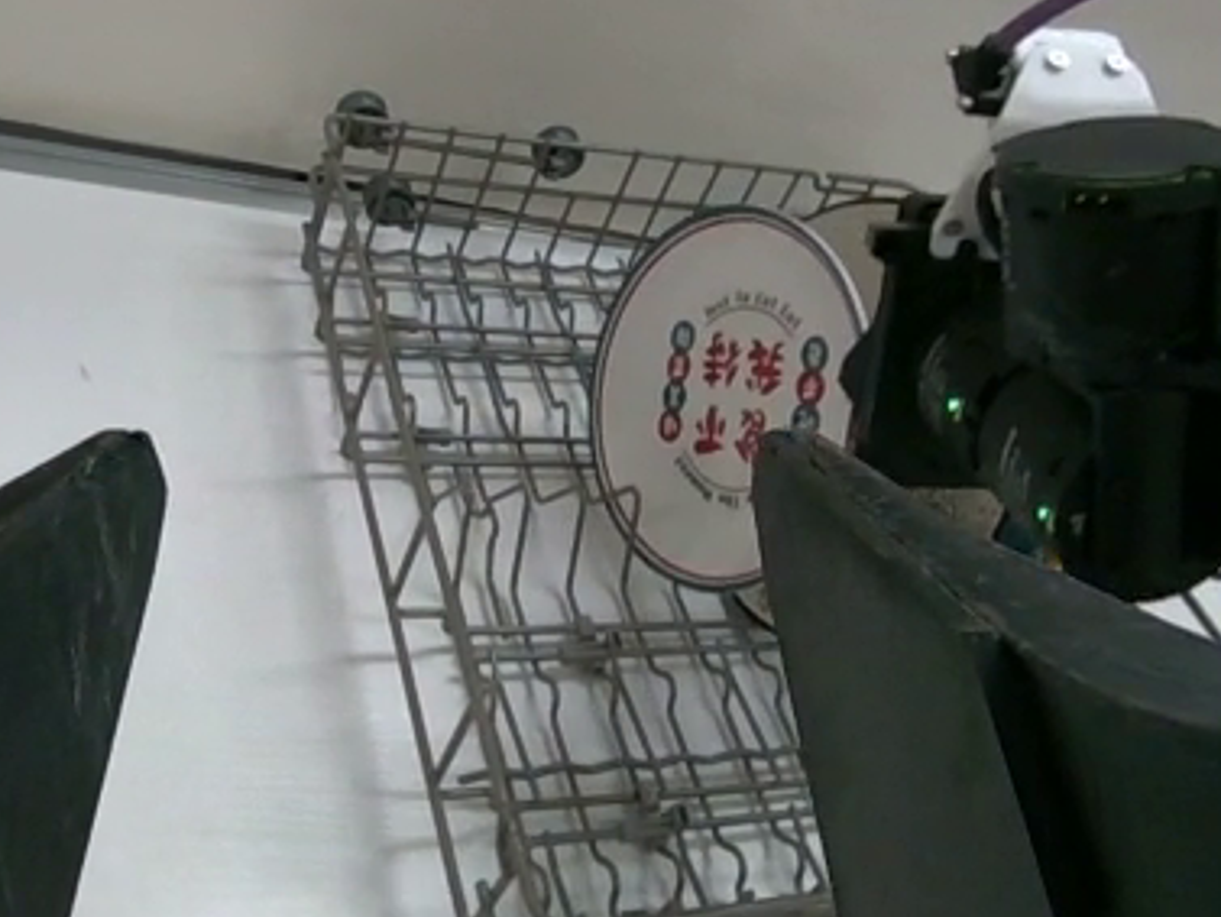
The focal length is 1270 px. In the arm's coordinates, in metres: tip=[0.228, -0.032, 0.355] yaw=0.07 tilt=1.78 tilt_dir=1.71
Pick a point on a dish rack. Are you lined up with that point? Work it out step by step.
Dish rack: pixel (604, 724)
Where the gripper would land if it went straight down: below the image
Offset right in the image: about 0.156 m
Offset up in the image: about 0.212 m
Image right, in the arm's axes = (cos(yaw), sin(yaw)) = (cos(0.07), sin(0.07)) = (0.998, 0.070)
Image up, in the arm's axes = (-sin(yaw), cos(yaw)) = (-0.070, 0.998)
Move = offset right * image right + offset up * image up = 0.156 * (0.998, 0.070) + 0.212 * (-0.070, 0.998) = (0.141, 0.222) m
Goal = tip + move = (0.228, -0.032) + (0.141, 0.222) = (0.369, 0.190) m
Length of the move = sqrt(0.141^2 + 0.222^2) = 0.263 m
Lined up (within 0.02 m)? 0.263 >= 0.02, so no
